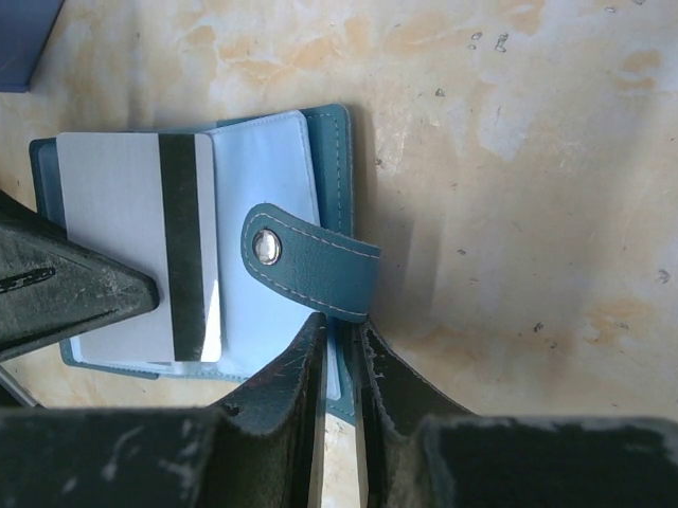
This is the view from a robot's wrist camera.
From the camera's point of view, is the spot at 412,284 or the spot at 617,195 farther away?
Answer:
The spot at 412,284.
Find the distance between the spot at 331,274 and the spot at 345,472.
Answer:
91 mm.
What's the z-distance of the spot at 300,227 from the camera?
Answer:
120 mm.
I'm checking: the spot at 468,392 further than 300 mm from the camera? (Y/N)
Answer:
N.
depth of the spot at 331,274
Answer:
122 mm.
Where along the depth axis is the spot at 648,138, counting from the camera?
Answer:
98 mm.
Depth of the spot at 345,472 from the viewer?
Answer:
171 mm.
